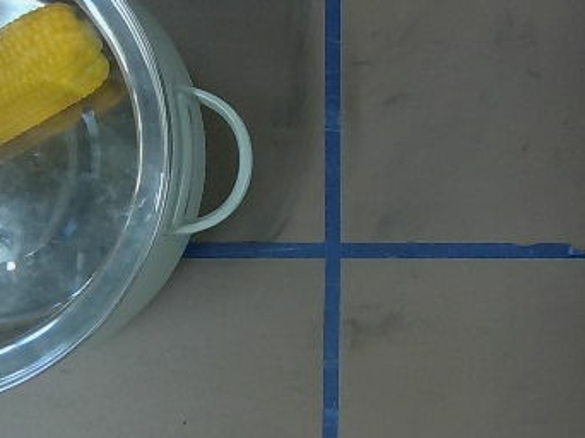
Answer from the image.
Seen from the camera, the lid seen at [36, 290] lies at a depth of 43.8 centimetres.
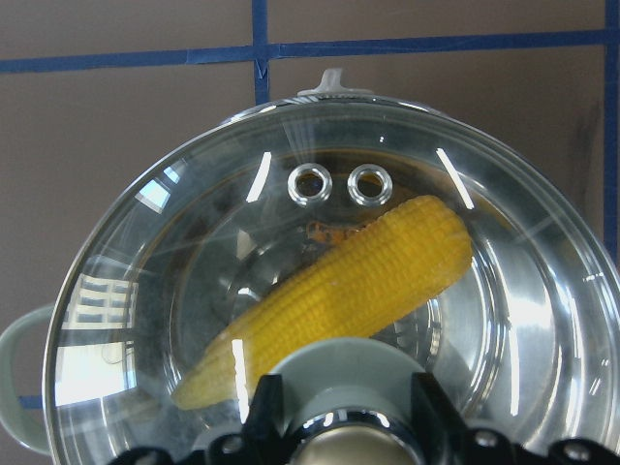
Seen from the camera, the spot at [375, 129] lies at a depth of 19.9 centimetres.
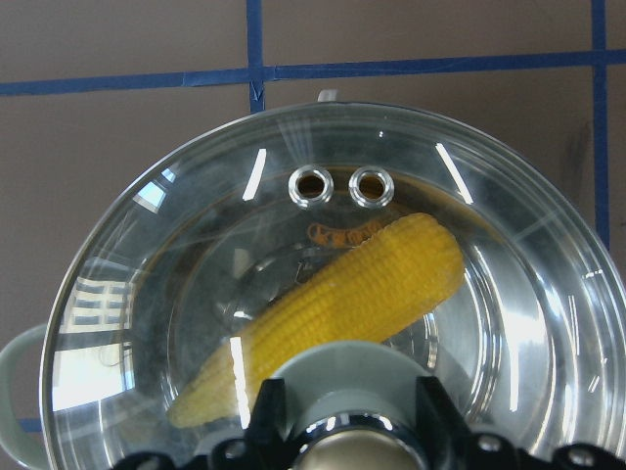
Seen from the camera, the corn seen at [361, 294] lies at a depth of 22.7 centimetres.
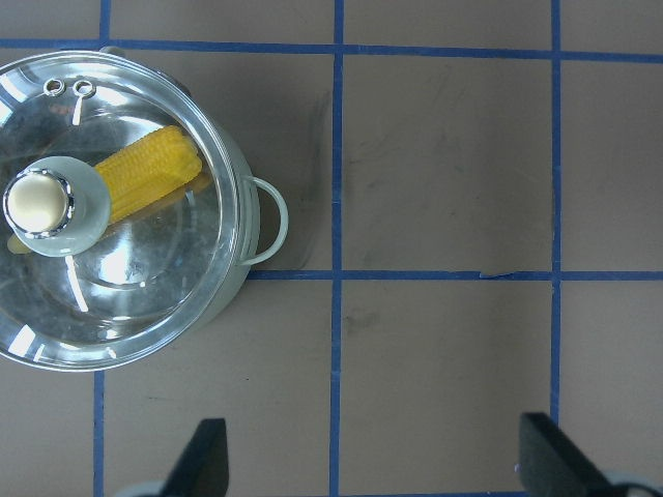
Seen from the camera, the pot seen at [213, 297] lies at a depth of 37.7 centimetres.
